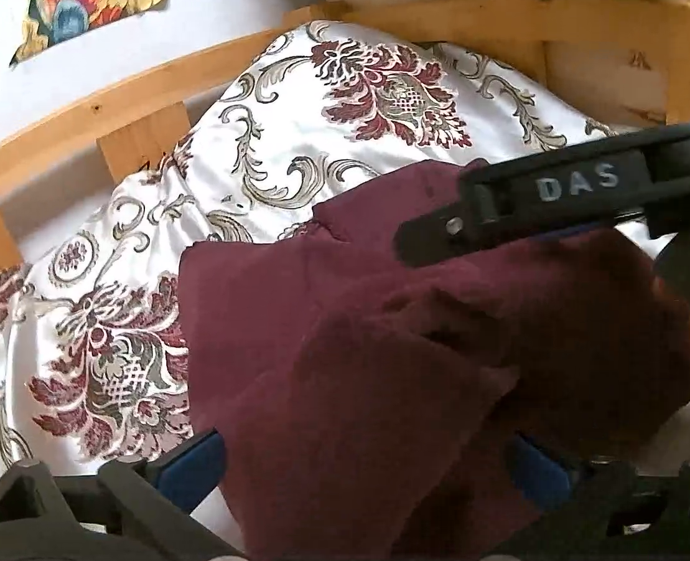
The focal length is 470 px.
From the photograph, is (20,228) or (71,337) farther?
(20,228)

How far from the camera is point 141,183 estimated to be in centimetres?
49.8

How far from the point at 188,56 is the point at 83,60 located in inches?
5.68

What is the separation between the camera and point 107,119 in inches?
19.05

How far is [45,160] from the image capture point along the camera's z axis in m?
0.45

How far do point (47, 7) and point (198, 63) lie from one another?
9.19 inches

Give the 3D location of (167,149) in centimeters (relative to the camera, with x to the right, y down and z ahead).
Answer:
(-22.4, -16.9, 54.9)

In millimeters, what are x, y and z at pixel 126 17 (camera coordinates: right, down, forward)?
(-294, -359, 508)

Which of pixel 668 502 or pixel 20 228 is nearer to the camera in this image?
pixel 668 502

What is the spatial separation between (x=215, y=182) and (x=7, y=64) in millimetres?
349

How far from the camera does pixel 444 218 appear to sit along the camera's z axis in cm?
15.9

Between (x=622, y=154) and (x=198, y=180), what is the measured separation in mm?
410

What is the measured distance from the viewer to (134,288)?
361 mm

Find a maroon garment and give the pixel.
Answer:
[373,341]

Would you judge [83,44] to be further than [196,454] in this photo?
Yes

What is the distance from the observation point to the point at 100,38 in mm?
496

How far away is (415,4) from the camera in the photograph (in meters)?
0.52

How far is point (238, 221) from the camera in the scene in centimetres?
39.8
